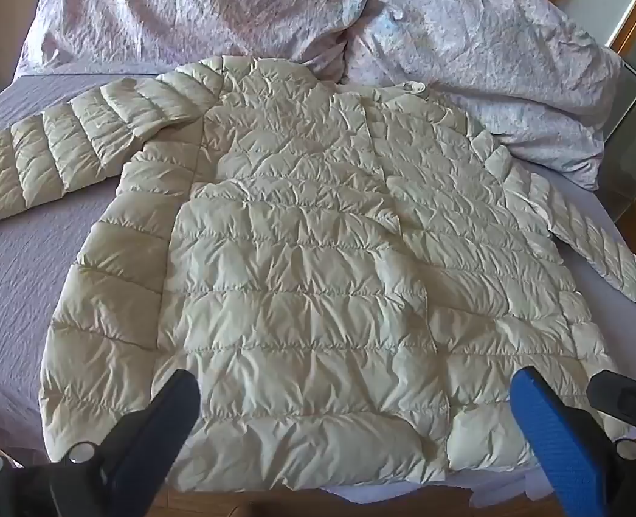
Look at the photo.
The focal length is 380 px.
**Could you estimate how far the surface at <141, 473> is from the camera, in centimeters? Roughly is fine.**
7 cm

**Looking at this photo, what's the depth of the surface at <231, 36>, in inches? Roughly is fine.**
19 in

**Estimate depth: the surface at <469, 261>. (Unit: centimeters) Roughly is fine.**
35 cm

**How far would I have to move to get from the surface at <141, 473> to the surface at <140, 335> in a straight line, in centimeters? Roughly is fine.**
18 cm

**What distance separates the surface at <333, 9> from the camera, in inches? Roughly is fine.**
20 in

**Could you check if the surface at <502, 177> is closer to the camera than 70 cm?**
yes

